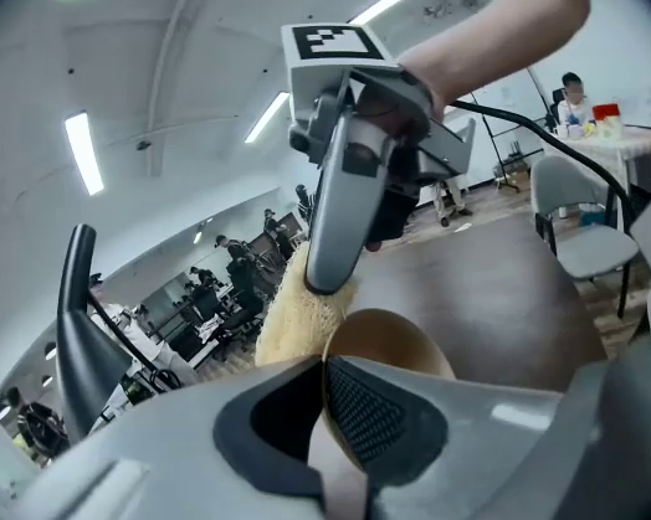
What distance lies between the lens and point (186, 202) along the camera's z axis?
295.4 cm

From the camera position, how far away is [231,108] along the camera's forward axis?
2455mm

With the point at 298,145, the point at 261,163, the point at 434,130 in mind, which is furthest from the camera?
the point at 261,163

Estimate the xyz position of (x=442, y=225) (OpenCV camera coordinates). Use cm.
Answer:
(172.4, -51.6, 248.3)

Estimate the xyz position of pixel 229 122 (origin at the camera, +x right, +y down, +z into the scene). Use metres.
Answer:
(-1.729, -2.523, 2.725)

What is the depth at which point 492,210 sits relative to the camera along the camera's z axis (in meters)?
2.041

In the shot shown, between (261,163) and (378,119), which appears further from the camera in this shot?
(261,163)

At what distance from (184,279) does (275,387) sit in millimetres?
4509

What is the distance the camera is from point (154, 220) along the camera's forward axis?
2504mm

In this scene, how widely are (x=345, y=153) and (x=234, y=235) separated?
190.40 inches

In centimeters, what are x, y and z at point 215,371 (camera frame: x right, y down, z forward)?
(-153.9, 157.3, 215.2)

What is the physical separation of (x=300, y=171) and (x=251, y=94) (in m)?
2.073

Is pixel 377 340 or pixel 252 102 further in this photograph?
pixel 252 102

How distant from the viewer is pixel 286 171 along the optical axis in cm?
444.8

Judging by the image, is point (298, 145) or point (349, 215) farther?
point (298, 145)

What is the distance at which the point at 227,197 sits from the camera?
359.5cm

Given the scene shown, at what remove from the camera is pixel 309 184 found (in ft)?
14.298

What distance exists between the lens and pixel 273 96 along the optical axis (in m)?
2.676

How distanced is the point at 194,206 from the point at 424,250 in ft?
12.726

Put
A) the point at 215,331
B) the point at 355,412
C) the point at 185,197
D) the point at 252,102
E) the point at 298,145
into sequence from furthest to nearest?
the point at 185,197, the point at 252,102, the point at 215,331, the point at 298,145, the point at 355,412

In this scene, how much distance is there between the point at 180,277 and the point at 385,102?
453.9cm

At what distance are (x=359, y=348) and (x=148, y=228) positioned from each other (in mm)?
3814

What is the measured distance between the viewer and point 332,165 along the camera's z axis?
3.52 inches
